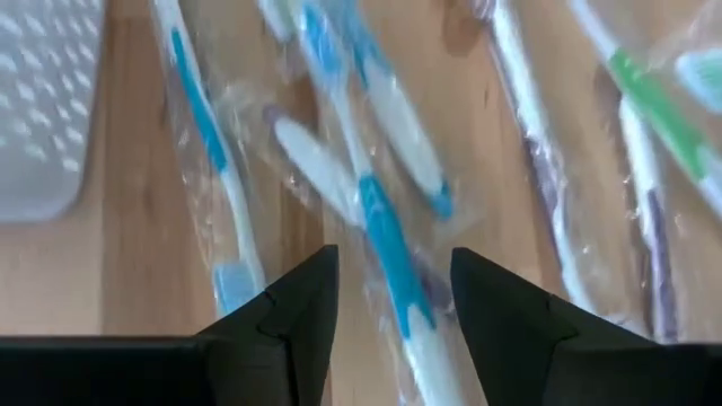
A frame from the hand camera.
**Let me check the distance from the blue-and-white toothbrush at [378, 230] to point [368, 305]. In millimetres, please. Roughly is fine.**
30mm

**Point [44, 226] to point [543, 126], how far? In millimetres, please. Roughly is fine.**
204mm

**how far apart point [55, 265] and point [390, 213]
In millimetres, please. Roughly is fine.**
130mm

